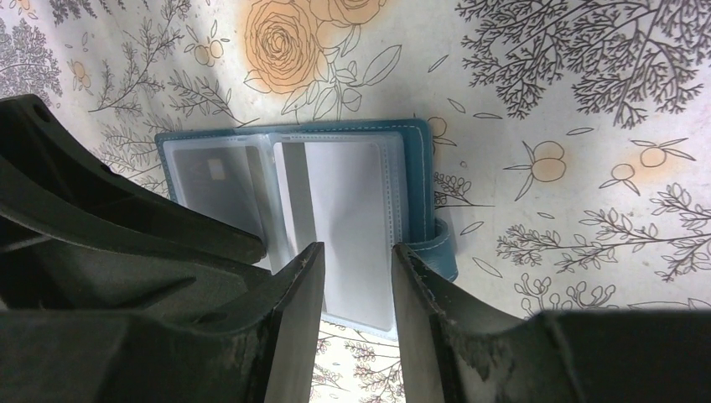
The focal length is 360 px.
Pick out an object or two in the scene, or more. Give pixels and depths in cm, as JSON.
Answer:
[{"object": "dark card", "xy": [219, 186], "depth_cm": 18.9}, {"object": "pale card", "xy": [345, 210], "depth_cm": 15.7}, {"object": "card holder", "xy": [416, 169], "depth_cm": 14.5}]

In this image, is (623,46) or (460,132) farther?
(460,132)

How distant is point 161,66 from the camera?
193 mm

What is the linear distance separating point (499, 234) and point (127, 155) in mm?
227

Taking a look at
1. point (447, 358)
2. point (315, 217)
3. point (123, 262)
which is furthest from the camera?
point (315, 217)

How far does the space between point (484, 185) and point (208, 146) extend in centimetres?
13.4

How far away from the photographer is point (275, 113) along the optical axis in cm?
17.2

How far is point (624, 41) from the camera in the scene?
10.9 cm

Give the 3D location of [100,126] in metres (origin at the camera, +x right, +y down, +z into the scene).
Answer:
(-0.168, -0.051, 0.233)

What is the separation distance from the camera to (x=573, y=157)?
12.6 centimetres

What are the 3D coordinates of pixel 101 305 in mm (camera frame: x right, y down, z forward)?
(-97, 37, 135)

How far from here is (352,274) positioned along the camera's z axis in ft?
0.548

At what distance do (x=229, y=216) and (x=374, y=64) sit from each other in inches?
4.31

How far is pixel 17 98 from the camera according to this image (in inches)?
5.38

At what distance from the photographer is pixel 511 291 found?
15.2cm

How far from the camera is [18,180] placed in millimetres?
112

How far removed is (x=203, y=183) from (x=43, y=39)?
0.154m
